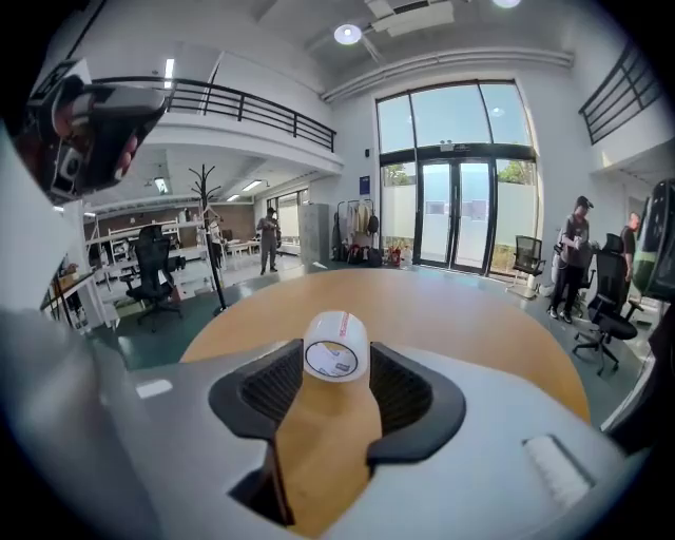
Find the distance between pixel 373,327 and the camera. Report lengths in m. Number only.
0.34

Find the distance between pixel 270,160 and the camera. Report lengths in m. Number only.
2.74

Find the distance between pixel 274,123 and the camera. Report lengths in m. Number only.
2.38

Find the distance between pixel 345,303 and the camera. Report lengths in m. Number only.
0.45

